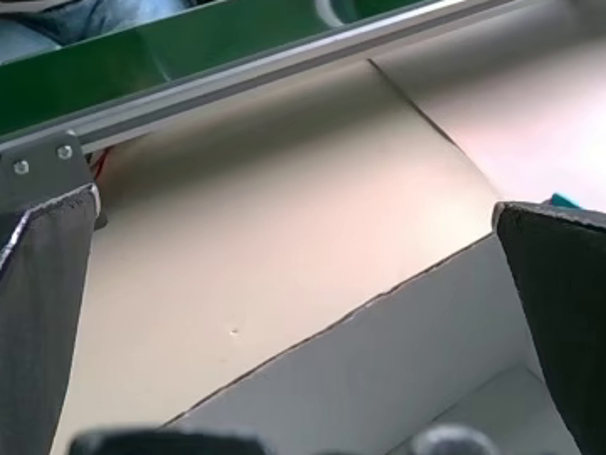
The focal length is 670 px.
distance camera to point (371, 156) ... 400 mm
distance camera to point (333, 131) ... 421 mm
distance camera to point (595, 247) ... 81 mm
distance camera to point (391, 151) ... 401 mm
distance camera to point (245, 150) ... 411 mm
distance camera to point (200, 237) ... 357 mm
